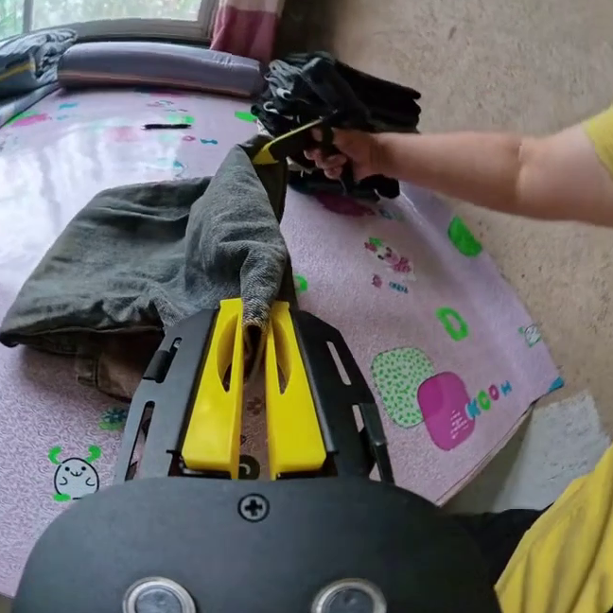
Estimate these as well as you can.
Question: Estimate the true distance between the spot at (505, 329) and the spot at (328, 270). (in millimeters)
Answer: approximately 547mm

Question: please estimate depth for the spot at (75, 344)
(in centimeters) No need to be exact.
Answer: approximately 23cm

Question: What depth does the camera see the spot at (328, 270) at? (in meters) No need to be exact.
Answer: approximately 0.53m

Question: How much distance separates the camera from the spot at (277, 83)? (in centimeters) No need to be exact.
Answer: approximately 53cm

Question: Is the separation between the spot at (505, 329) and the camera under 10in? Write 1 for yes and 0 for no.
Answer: 0

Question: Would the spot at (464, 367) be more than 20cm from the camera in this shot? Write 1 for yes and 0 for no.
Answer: 1

